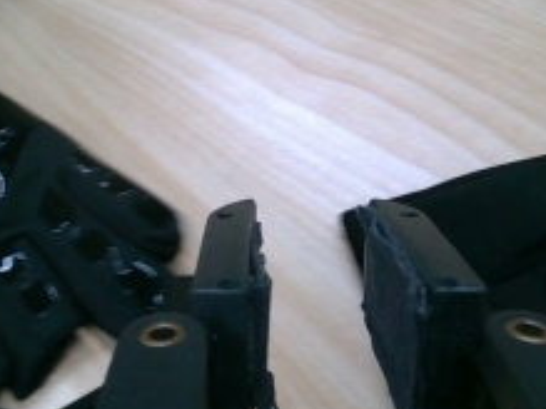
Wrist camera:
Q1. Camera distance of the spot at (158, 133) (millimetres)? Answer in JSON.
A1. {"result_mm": 220}

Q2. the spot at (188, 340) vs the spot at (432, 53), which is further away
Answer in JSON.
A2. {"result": "spot at (432, 53)"}

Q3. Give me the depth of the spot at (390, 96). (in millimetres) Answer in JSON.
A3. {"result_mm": 214}

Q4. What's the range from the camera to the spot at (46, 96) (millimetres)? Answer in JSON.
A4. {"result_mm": 238}

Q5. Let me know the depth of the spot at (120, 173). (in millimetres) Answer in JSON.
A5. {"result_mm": 214}

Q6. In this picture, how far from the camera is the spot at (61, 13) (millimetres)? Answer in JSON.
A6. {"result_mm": 261}

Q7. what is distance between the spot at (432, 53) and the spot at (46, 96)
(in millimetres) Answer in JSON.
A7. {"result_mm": 166}

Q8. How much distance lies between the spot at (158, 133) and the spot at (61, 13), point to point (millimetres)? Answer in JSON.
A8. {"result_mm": 94}

